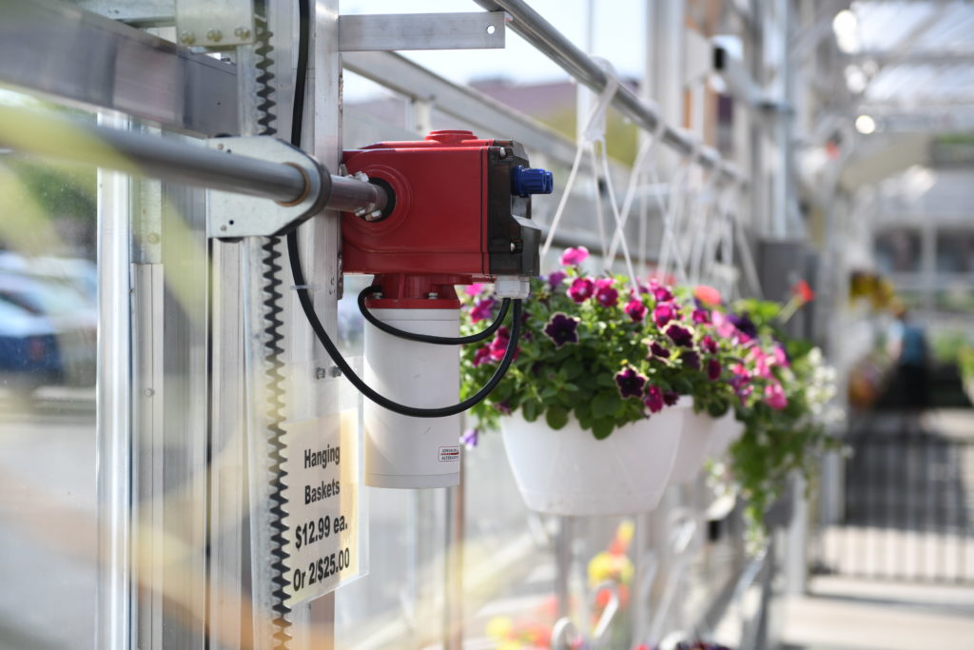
Relative to the black electrical cable at x=427, y=337, the white plastic planter pot at x=593, y=464 is further back by 0.48 m.
The camera is separated from the red motor housing at x=443, y=216 by 1.91 m.
Measured from the camera, the white cylindrical gear housing at x=418, y=389 is 1.99 m away.
The scene depth at point x=426, y=0 is 3.00 m.
